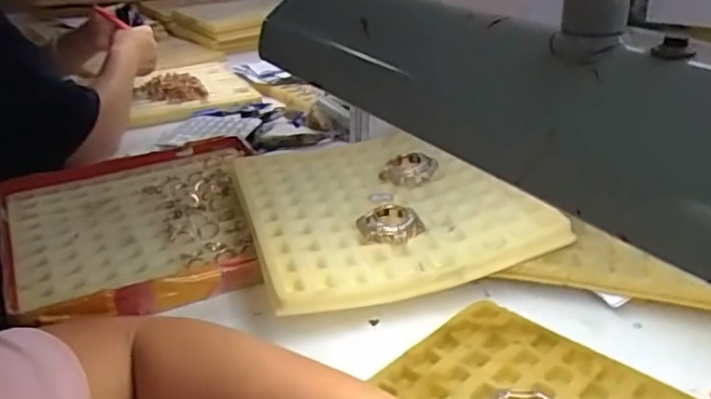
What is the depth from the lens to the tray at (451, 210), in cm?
60.0
